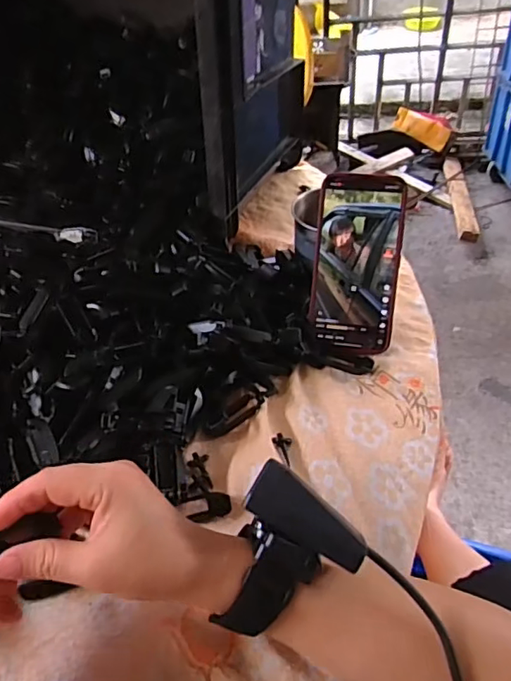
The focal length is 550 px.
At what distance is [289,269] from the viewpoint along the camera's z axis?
570 millimetres

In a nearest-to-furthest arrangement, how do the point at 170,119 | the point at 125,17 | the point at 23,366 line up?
the point at 23,366 < the point at 170,119 < the point at 125,17

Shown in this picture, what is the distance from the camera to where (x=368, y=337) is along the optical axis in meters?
0.512

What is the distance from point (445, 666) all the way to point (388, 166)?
7.924 ft

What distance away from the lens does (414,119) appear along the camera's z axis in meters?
2.576

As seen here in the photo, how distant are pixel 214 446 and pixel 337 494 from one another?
108 mm

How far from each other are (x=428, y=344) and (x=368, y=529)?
0.682 ft

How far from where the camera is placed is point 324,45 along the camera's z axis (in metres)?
2.268

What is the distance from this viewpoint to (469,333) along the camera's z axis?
171.1 cm

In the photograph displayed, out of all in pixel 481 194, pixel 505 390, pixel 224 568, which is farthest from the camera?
pixel 481 194

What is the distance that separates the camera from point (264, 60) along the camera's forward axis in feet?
2.022

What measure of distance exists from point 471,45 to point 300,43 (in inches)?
51.09

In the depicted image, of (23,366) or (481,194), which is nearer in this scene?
(23,366)

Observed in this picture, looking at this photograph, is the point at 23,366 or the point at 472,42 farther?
the point at 472,42

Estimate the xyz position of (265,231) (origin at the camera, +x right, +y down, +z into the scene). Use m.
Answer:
(0.012, -0.137, 0.685)

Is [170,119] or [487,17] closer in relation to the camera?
[170,119]

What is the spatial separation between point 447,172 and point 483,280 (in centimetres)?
72.7

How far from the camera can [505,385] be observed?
1.581 metres

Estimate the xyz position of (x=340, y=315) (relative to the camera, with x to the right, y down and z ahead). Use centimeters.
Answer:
(8.0, -2.4, 51.4)

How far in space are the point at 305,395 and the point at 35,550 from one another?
262mm

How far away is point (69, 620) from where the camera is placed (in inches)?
14.14

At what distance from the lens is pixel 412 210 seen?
2.325 m

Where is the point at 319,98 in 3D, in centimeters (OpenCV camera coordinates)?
(26.0, -97.8, 220.0)
